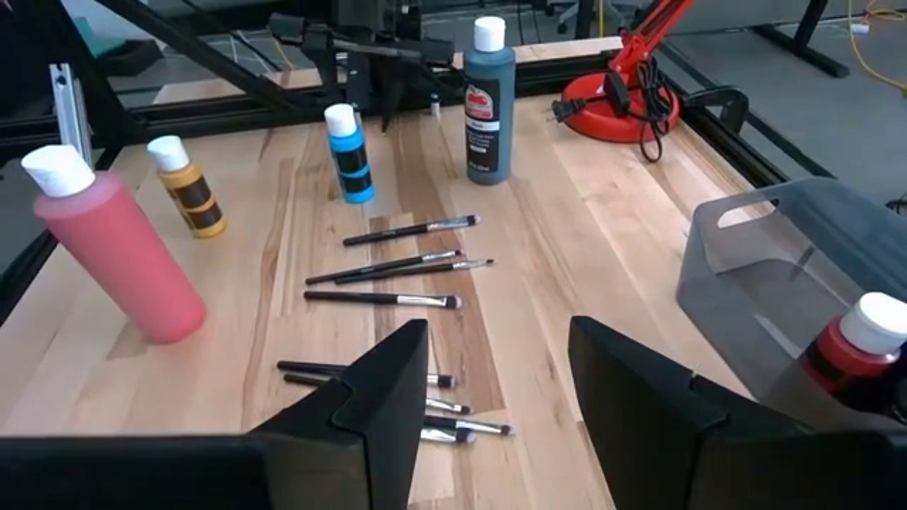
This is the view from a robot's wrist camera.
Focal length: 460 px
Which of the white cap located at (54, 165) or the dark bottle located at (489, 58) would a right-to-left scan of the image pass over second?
the white cap
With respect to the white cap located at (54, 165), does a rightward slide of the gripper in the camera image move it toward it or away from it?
away from it
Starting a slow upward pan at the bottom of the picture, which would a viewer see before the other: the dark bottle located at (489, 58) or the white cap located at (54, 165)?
the white cap
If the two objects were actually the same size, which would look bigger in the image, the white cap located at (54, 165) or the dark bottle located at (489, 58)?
the white cap
